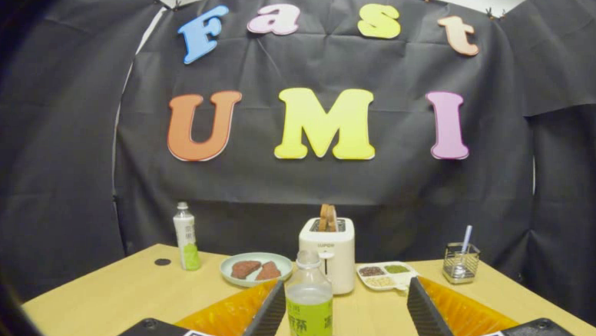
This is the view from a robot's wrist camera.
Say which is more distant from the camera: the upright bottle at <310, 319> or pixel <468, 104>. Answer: Pixel <468, 104>
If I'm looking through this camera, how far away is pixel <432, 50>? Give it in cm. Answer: 81.2 centimetres
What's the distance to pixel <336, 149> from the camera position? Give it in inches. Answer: 32.2 inches
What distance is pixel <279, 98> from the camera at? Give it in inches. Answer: 34.2 inches
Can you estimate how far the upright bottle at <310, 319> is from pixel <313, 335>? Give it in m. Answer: 0.036 metres
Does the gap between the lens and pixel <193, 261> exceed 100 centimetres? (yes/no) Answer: No
